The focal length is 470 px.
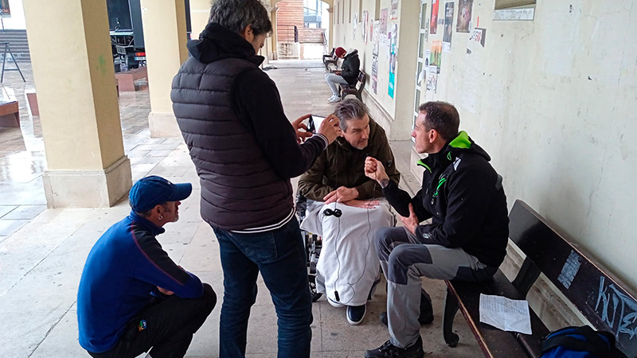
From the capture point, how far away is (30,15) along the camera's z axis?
4.19 m

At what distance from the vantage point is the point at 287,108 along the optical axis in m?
10.0

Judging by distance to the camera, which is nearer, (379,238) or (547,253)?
(547,253)

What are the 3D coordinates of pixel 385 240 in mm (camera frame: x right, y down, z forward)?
(375, 344, 2641)

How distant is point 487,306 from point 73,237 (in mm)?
3330

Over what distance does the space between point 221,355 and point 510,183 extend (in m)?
2.02

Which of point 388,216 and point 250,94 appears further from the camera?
point 388,216

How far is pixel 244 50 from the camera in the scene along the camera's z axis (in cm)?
171

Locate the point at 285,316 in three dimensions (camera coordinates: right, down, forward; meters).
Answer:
(-0.14, 0.58, 2.00)

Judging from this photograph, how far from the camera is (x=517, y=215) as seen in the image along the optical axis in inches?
103

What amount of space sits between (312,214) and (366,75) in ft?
25.6

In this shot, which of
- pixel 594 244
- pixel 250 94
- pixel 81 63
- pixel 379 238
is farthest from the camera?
pixel 81 63

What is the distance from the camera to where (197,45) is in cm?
169

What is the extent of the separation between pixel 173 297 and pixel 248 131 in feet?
3.21

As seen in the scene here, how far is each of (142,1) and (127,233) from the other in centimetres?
639

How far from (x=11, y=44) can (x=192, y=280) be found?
27587 millimetres

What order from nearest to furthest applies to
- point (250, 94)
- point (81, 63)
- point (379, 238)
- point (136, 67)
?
1. point (250, 94)
2. point (379, 238)
3. point (81, 63)
4. point (136, 67)

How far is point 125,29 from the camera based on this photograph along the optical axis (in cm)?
1853

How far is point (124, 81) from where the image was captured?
14016 mm

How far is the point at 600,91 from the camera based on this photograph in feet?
6.73

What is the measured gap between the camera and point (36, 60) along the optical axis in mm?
4293

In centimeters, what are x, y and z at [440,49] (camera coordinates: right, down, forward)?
(120, -127, 463)

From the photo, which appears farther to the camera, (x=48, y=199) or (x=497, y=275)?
(x=48, y=199)
